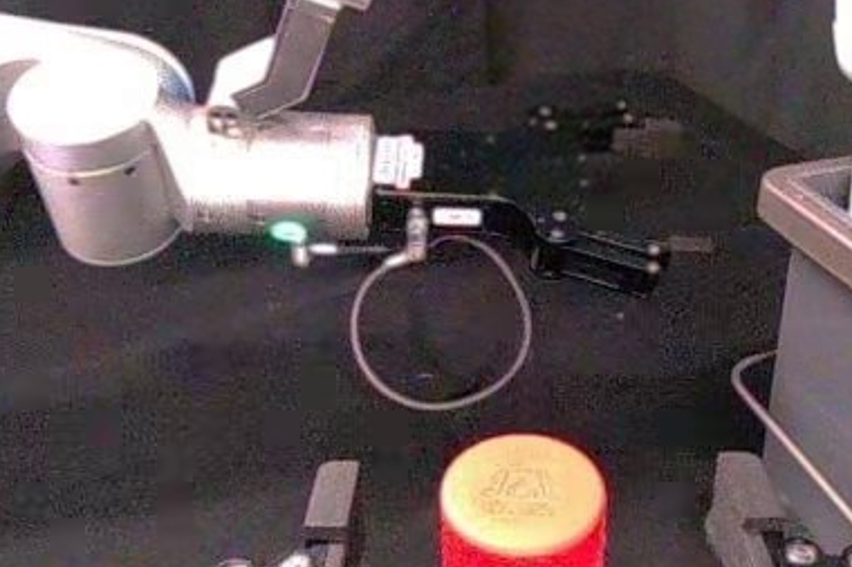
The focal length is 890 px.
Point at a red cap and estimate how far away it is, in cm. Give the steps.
Pixel: (525, 534)
Endpoints: (440, 540), (608, 540)
Apparent size = 608 - 440 = 168 px
Actual size ≈ 2.9 cm
Distance from the camera = focal length · actual size / apparent size = 890 · 2.9 / 168 = 15.4 cm
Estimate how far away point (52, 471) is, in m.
0.40
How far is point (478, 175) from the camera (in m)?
0.40
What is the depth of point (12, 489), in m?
0.39
